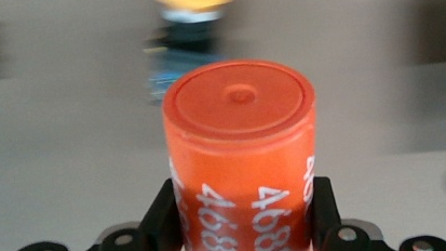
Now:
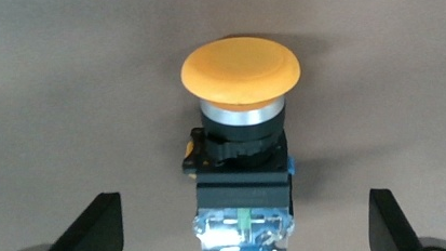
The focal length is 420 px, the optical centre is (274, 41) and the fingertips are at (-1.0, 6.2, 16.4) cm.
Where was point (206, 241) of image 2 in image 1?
[154, 90]
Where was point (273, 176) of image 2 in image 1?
[204, 57]
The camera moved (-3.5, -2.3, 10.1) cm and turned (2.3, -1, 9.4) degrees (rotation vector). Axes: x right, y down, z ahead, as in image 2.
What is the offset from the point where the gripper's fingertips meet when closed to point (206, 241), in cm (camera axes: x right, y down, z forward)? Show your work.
Match in image 1: (154, 90)
Lens distortion: small
Without the rotation = (154, 90) rotated by (-2.3, 1, -9.4) degrees = (172, 125)
Disparity in y = 125 - 241 = -116 px
Pixels from centre = 125 - 41 = 84 px
Depth = (focal length * move down - pixels from centre * move ahead) / disparity = (420 * (-2.3) - 84 * 10.1) / (-116) = (-966 - 848.4) / (-116) = -1814.4 / (-116) = 15.6 cm
Right of the camera = (x - centre x) * depth / focal length = (206 - 274) * 15.6 / 420 = -2.5 cm
Down from the camera = (y - centre y) * depth / focal length = (241 - 41) * 15.6 / 420 = 7.4 cm
Offset = (right, down, depth) - fingertips = (-2.5, 7.4, 15.6) - (-1.0, 6.2, 16.4) = (-1.5, 1.2, -0.8) cm
Between the fingers? maybe
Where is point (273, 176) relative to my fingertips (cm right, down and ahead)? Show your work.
Match in image 1: (204, 57)
Lens distortion: small
Without the rotation = (204, 57) rotated by (-2.3, 1, -9.4) degrees = (216, 84)
Disparity in y = 84 - 176 = -92 px
Pixels from centre = 84 - 41 = 43 px
Depth = (focal length * move down - pixels from centre * move ahead) / disparity = (420 * (-2.3) - 43 * 10.1) / (-92) = (-966 - 434.3) / (-92) = -1400.3 / (-92) = 15.2 cm
Right of the camera = (x - centre x) * depth / focal length = (273 - 274) * 15.2 / 420 = 0.0 cm
Down from the camera = (y - centre y) * depth / focal length = (176 - 41) * 15.2 / 420 = 4.9 cm
Offset = (right, down, depth) - fingertips = (0.0, 4.9, 15.2) - (-1.0, 6.2, 16.4) = (1.0, -1.3, -1.2) cm
Between the fingers? maybe
